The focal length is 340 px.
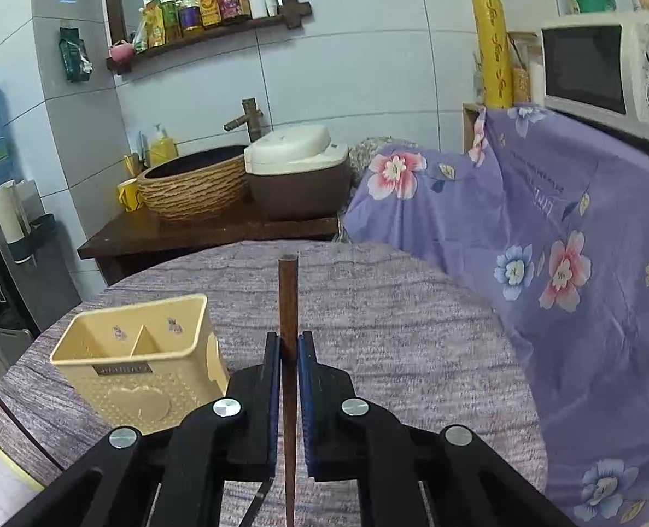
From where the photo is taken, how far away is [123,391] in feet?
0.730

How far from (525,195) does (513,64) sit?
0.441m

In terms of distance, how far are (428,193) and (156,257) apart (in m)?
0.819

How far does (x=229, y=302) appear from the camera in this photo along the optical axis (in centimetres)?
51.6

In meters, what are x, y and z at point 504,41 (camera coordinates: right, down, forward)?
(0.556, -0.641, 0.725)

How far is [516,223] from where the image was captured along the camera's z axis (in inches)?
29.64

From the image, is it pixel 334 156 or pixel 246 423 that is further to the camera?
pixel 334 156

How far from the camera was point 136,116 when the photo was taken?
3.462ft

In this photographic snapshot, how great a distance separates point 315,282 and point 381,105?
805mm

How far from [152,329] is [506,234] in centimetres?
81.5

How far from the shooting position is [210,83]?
39.89 inches

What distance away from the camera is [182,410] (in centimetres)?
24.4

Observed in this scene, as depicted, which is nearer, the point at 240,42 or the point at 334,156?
the point at 334,156

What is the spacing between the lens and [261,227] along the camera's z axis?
0.773 meters

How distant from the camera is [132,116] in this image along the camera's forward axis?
3.460ft

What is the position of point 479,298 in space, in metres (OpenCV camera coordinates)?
(0.226, 0.051, 0.452)

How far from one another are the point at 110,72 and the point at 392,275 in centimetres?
125.5

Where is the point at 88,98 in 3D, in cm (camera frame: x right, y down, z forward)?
(-79.7, -57.6, 84.3)

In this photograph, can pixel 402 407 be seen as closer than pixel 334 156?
Yes

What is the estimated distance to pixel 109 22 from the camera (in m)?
0.827

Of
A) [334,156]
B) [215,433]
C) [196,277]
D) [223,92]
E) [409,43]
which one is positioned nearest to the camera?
[215,433]

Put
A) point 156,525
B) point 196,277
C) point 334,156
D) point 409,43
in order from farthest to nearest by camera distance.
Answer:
point 409,43 → point 334,156 → point 196,277 → point 156,525

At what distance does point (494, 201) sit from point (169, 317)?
77.0cm
